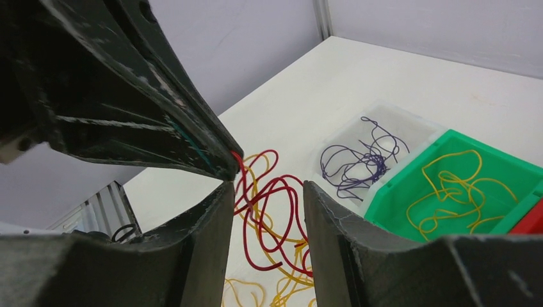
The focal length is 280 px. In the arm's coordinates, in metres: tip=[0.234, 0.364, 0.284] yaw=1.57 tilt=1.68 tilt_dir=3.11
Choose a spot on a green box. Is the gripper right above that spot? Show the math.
Green box: at (517, 173)
Spot straight below the gripper: below the image
Error right in the image ≈ 0.234 m
Error up in the image ≈ 0.113 m
Image right, in the arm's axes = (cos(yaw), sin(yaw)) = (cos(1.57), sin(1.57)) = (0.001, 1.000)
Image up, in the arm's axes = (-sin(yaw), cos(yaw)) = (-1.000, 0.001)
Move = error right * image right + error up * image up = 0.234 * (0.001, 1.000) + 0.113 * (-1.000, 0.001) = (-0.113, 0.234) m
New position = tip + move = (0.234, 0.364) + (-0.113, 0.234) = (0.121, 0.598) m
Distance to move = sqrt((-0.113)^2 + 0.234^2) = 0.260 m
Lined up (within 0.02 m)? 0.260 >= 0.02, so no
